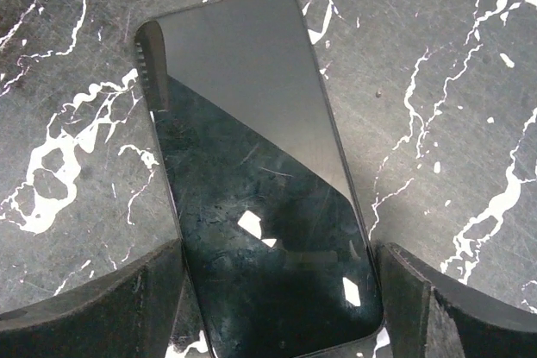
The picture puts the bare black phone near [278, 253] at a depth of fifteen centimetres.
